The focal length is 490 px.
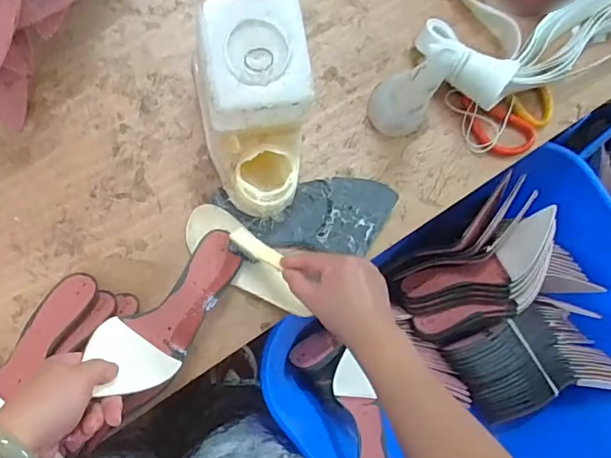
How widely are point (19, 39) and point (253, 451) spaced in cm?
56.7

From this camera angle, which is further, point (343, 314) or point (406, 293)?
point (406, 293)

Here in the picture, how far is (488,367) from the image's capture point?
83.1 centimetres

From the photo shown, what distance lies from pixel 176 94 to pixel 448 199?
36.1cm

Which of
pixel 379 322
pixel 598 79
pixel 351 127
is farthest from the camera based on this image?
pixel 598 79

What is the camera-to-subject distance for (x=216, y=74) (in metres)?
0.48

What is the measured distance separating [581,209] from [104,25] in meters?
0.75

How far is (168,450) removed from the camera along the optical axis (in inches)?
32.45

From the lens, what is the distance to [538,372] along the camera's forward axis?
844 mm

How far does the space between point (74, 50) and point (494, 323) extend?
0.73m

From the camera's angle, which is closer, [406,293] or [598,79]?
[598,79]

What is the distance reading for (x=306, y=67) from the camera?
497 mm

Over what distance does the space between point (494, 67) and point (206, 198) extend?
36.3cm

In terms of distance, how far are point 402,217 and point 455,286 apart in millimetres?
245

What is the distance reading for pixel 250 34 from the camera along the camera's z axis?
19.44 inches

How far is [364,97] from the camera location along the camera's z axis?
2.106 ft

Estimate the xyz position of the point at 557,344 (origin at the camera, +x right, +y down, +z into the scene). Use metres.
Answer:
(0.418, 0.196, 0.849)

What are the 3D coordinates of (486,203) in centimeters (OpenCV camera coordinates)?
(26.2, -3.3, 75.9)

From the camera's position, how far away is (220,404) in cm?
92.7

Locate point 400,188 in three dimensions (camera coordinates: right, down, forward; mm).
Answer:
(115, -47, 632)

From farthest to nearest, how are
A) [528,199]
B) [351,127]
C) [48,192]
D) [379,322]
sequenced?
[528,199] > [351,127] > [48,192] > [379,322]

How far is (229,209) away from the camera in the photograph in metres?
0.59
